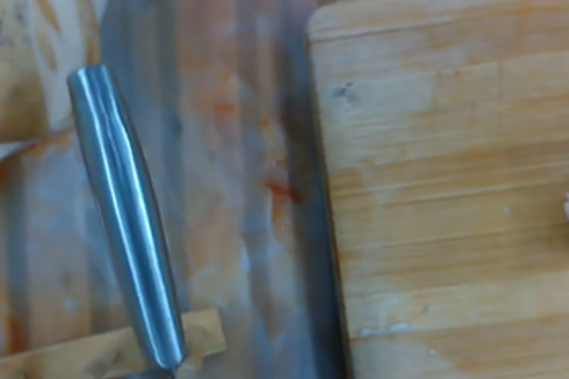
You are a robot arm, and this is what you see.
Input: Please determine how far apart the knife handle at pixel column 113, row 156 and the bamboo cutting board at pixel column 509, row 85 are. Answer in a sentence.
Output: The distance from the knife handle at pixel column 113, row 156 to the bamboo cutting board at pixel column 509, row 85 is 19.3cm.
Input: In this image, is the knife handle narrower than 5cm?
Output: Yes.
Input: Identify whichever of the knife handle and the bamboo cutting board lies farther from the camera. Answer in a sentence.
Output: Between the bamboo cutting board and the knife handle, the one that lies farther from the camera is the bamboo cutting board.
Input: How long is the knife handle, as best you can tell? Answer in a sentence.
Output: The length of the knife handle is about 11.9cm.
